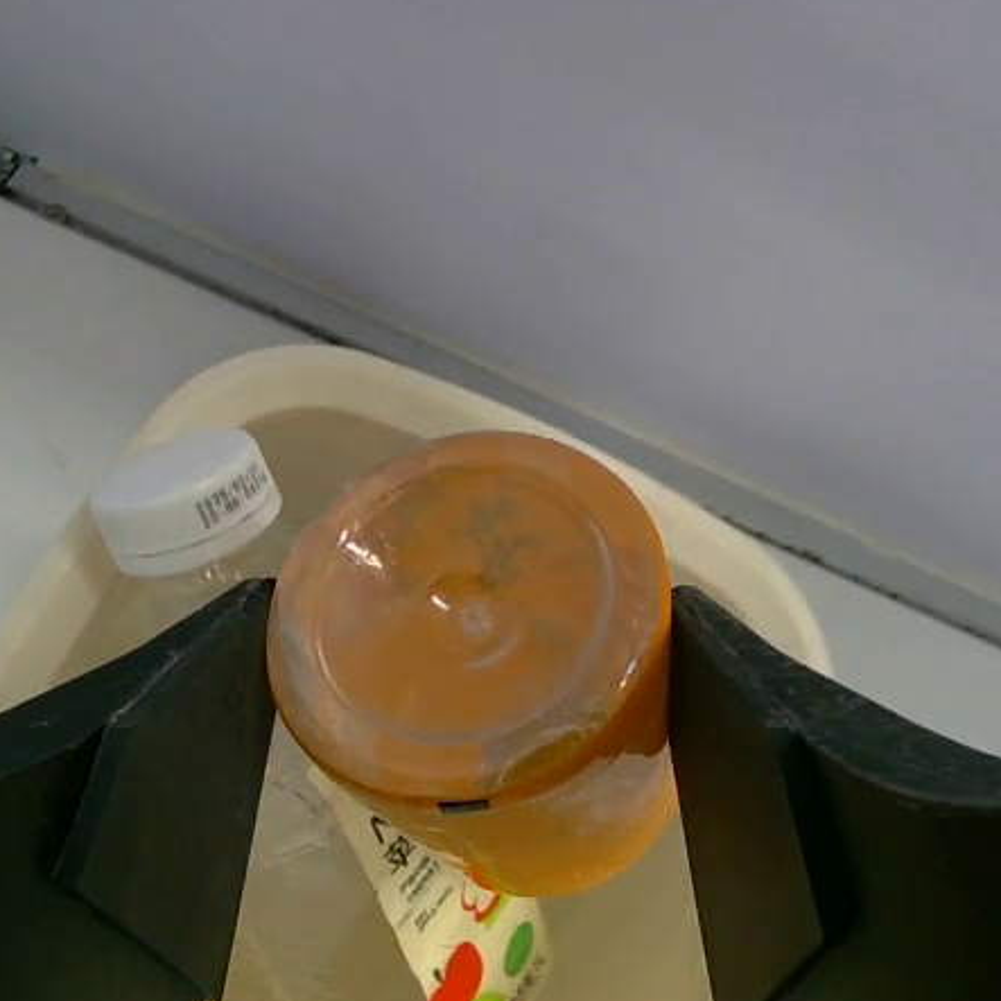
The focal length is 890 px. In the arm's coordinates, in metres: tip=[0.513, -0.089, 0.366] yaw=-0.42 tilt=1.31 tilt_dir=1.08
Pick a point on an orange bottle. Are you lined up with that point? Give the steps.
Orange bottle: pixel (471, 617)
Where the gripper would land if lowered straight down: (470, 601)
Gap right in the image: about -0.004 m
Gap up in the image: about -0.008 m
Image right, in the arm's axes = (cos(yaw), sin(yaw)) = (cos(-0.42), sin(-0.42)) = (0.913, -0.408)
Image up, in the arm's axes = (-sin(yaw), cos(yaw)) = (0.408, 0.913)
Move = gap right * image right + gap up * image up = -0.004 * (0.913, -0.408) + (-0.008) * (0.408, 0.913) = (-0.007, -0.006) m
Goal = tip + move = (0.513, -0.089) + (-0.007, -0.006) = (0.506, -0.095) m
Length of the move = sqrt((-0.007)^2 + (-0.006)^2) = 0.009 m
Lined up (within 0.02 m)? 0.009 < 0.02, so yes
